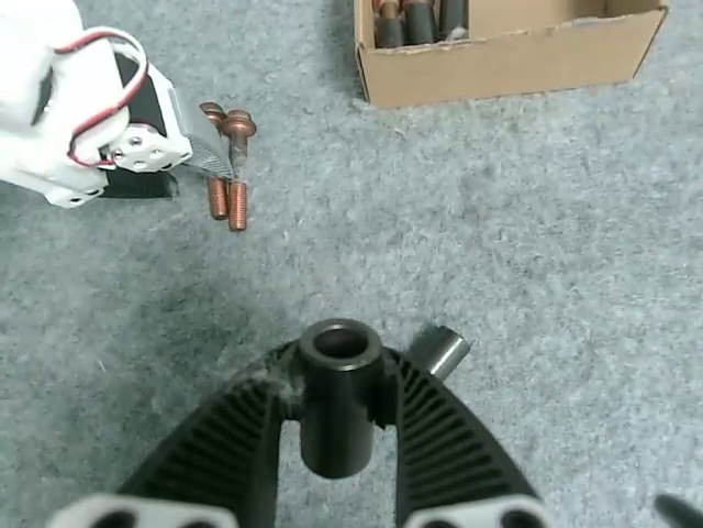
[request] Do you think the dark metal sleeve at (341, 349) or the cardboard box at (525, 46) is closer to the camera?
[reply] That would be the dark metal sleeve.
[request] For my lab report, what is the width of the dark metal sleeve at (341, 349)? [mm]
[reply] It's about 15 millimeters across.
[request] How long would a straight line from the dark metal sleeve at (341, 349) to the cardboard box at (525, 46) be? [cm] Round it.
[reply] Around 22 centimeters, point to point.
